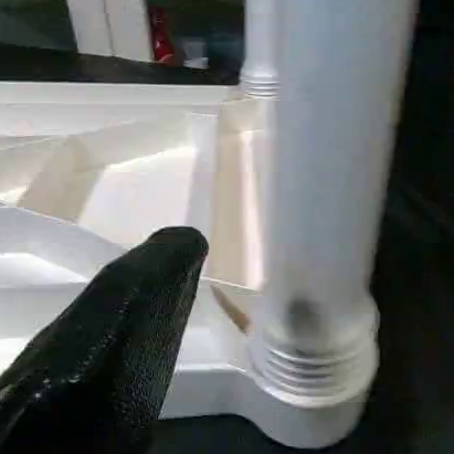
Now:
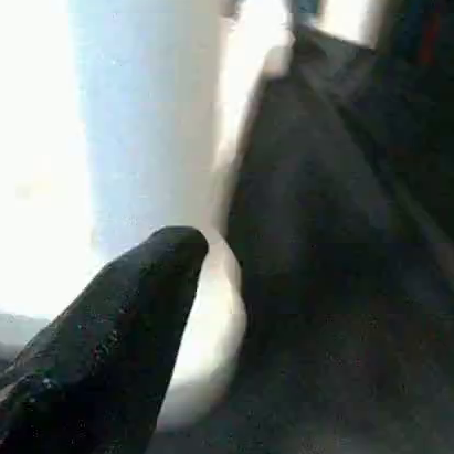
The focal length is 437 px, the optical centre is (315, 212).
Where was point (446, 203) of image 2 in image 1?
out of view
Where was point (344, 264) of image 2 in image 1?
[413, 282]
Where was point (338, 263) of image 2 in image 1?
[409, 282]
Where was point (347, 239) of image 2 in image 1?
[406, 260]
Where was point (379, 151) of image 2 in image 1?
[399, 179]
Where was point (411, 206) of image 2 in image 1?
[445, 221]
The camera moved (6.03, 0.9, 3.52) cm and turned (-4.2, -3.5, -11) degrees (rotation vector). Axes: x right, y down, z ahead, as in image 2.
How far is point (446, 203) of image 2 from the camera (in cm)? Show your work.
In image 1: out of view, so can't triangulate
Depth ≈ 33.7 cm
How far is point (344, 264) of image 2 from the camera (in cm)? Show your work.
In image 1: (413, 282)
Lens distortion: small
Corrected for the turn = (413, 282) rotated by (4.2, 3.5, 11) degrees = (428, 270)
Parallax in x = 428 - 344 = 84 px
Pixels from centre = 428 - 315 = 113 px
Depth = (focal length * move right - pixels from centre * move ahead) / parallax = (437 * 6.03 - 113 * 3.52) / 84 = (2635.11 - 397.76) / 84 = 2237.35 / 84 = 26.6 cm
